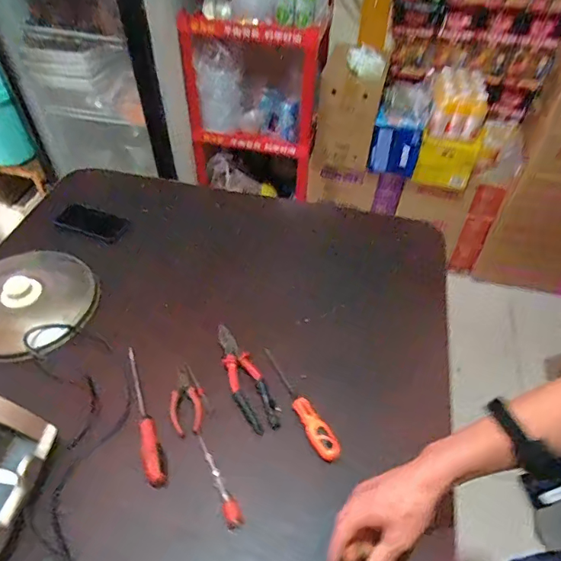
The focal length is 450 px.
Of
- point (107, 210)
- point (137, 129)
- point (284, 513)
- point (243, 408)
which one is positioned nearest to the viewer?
point (284, 513)

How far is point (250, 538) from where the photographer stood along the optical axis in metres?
0.615

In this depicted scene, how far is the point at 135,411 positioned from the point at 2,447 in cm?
18.0

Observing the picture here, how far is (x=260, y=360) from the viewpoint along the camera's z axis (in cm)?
78.6

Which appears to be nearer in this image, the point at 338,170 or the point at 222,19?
the point at 222,19

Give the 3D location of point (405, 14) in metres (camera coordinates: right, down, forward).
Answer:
(0.396, -0.839, 1.423)

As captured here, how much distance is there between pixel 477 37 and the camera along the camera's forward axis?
4.566ft

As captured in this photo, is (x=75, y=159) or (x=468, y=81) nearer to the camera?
(x=468, y=81)

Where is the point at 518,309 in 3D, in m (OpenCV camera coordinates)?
(0.793, 0.098, 1.501)

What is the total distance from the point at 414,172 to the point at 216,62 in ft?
2.508

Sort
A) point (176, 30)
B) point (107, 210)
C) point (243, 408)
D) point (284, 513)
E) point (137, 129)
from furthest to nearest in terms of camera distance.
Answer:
point (137, 129)
point (176, 30)
point (107, 210)
point (243, 408)
point (284, 513)

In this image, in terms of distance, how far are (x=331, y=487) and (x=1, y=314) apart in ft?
2.138

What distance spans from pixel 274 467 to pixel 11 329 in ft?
1.738

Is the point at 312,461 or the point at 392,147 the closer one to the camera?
the point at 312,461

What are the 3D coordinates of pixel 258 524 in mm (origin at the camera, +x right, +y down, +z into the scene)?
(-31, 337, 624)

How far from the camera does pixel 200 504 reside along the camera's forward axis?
0.645 meters

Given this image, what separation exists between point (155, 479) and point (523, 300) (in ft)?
4.459

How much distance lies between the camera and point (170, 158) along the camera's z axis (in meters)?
1.622

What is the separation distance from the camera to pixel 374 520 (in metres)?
0.489

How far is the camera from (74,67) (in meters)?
1.449

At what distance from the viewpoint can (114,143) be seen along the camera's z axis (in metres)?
1.668

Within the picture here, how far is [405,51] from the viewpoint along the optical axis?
150.6cm

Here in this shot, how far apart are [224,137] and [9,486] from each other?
4.291 feet
